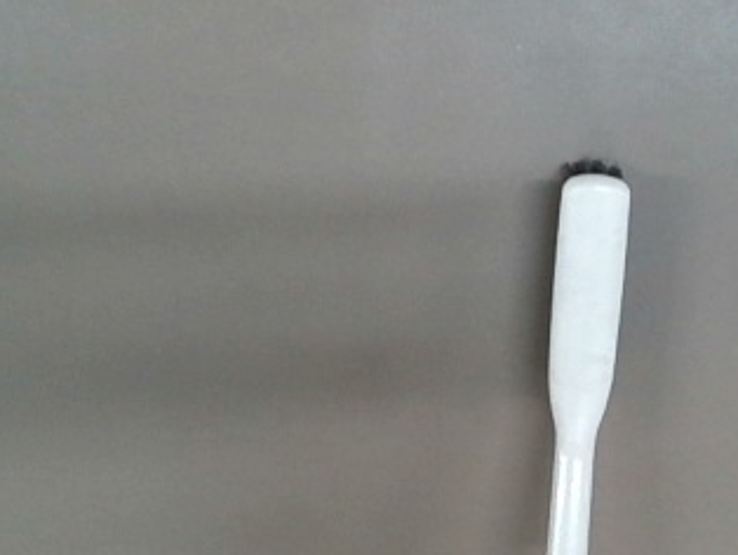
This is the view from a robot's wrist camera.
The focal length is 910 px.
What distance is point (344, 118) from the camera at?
I'd estimate 55.7 centimeters.
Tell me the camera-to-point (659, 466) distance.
57.0 centimeters or so.
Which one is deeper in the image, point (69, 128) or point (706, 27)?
Point (69, 128) lies farther out.
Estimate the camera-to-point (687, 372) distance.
That's 55.4 centimeters.
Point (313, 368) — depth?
I'd estimate 59.5 centimeters.
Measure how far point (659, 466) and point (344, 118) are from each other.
It comes to 29.8 centimeters.
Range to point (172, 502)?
Roughly 63.1 centimeters.
